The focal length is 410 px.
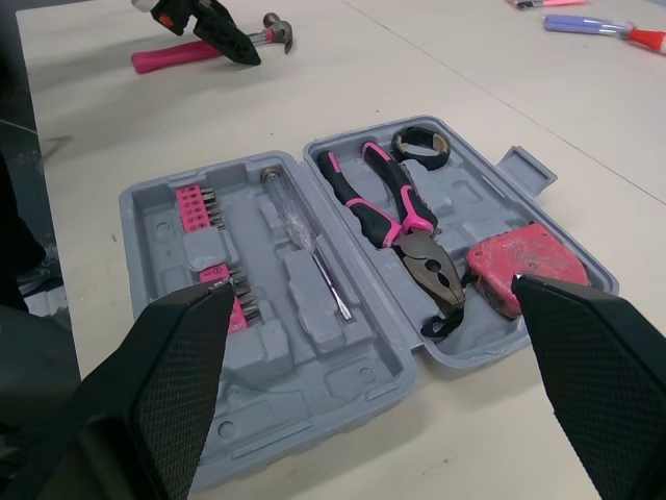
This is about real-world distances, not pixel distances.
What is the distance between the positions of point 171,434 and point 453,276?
7.45 inches

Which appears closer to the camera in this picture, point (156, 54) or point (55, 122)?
point (55, 122)

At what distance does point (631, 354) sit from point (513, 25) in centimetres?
61.3

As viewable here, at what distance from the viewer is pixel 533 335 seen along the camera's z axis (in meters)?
0.093

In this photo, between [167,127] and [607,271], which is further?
[167,127]

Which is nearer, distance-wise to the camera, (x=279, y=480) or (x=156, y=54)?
(x=279, y=480)

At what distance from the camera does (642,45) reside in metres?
0.488

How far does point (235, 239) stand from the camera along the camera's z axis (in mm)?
257

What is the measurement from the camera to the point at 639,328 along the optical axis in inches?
2.57

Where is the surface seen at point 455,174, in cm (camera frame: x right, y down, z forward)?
(8.8, -6.0, 30.1)

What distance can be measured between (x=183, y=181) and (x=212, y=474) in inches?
7.45

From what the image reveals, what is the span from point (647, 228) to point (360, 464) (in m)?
0.253

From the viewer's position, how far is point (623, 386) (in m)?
0.063

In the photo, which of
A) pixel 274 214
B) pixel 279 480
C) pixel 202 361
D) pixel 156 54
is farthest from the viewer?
pixel 156 54

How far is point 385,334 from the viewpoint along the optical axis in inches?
8.04

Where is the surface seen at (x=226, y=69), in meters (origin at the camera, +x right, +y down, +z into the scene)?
(-0.118, -0.201, 0.437)

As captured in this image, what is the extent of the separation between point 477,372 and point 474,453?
0.039 metres

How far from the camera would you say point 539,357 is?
9.2 cm

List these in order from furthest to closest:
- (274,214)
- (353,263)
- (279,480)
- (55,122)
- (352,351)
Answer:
(55,122), (274,214), (353,263), (352,351), (279,480)

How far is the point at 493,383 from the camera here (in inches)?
7.90

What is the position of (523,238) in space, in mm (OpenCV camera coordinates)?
(113, -10, 245)

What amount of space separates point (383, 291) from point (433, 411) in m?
0.066

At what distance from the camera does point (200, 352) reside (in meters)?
0.079
